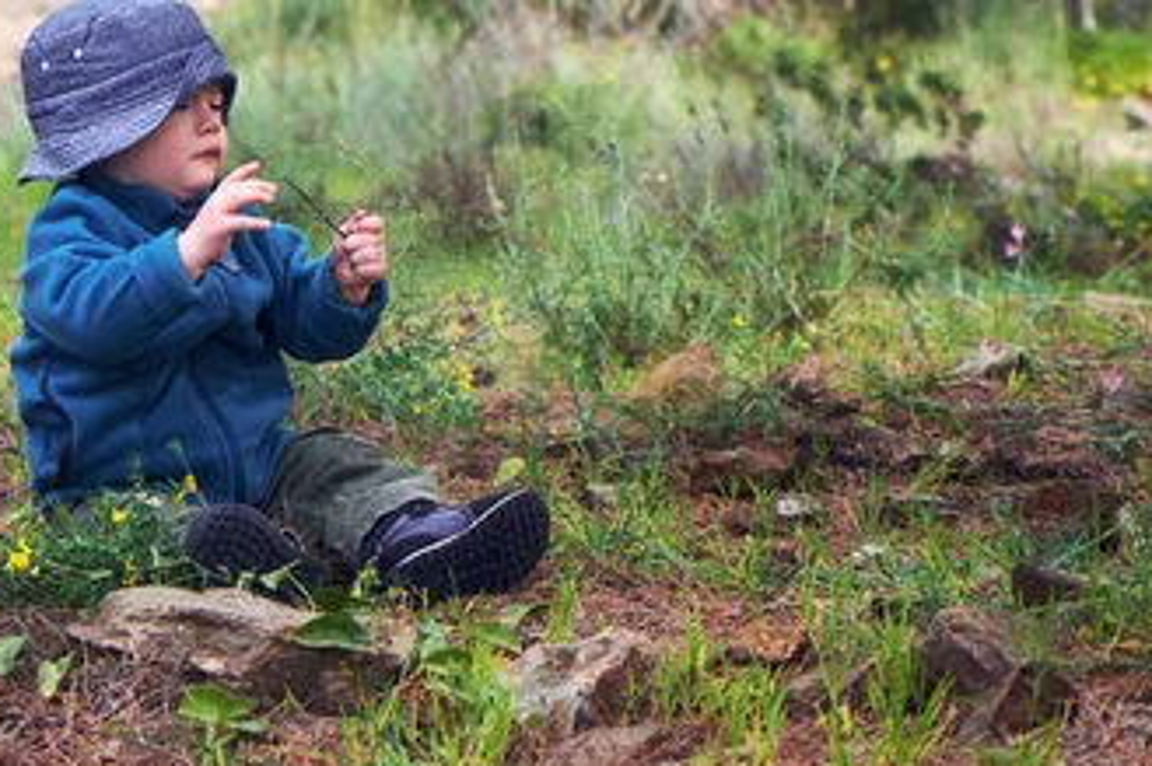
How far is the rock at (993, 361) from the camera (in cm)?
536.7
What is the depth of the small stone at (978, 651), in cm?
334.2
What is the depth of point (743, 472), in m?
4.56
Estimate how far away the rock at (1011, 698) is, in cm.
324.8
